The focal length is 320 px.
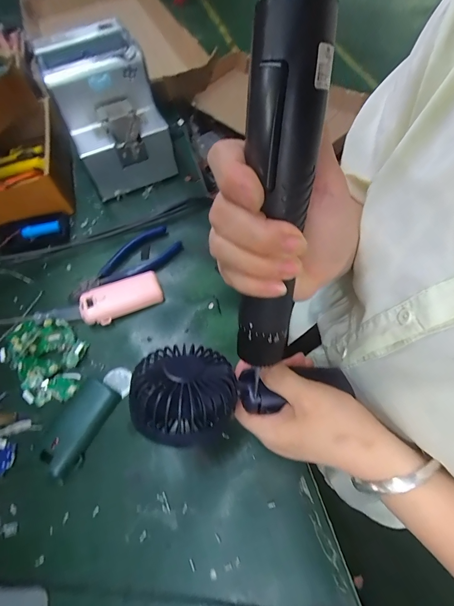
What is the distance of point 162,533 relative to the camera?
280mm

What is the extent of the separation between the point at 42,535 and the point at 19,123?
0.56m

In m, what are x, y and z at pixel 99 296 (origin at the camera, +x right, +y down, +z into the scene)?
(-0.149, -0.007, 0.377)

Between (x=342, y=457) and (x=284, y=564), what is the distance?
0.12m

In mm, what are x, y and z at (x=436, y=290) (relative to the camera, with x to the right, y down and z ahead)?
(140, -8, 217)

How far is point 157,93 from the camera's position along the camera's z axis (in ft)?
1.76

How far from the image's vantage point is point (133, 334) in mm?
375

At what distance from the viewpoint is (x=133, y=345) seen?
0.37m

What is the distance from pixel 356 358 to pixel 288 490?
134 millimetres

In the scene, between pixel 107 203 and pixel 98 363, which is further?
pixel 107 203

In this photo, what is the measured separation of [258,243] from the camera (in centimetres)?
16.8

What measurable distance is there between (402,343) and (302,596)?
214 millimetres

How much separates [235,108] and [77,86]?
31.98 inches

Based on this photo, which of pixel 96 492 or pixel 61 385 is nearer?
pixel 96 492

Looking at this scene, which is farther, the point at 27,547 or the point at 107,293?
the point at 107,293

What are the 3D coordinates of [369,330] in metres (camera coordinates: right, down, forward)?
(0.118, 0.022, 0.267)

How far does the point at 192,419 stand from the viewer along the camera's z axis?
243 mm

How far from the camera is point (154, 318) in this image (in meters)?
0.39

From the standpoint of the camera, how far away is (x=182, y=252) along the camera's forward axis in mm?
428

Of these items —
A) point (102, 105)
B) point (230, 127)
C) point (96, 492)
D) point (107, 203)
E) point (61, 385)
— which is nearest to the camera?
point (96, 492)

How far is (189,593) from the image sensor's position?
262mm

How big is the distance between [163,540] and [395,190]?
0.34 meters

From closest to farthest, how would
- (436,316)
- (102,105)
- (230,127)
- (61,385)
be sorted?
(436,316) → (61,385) → (102,105) → (230,127)
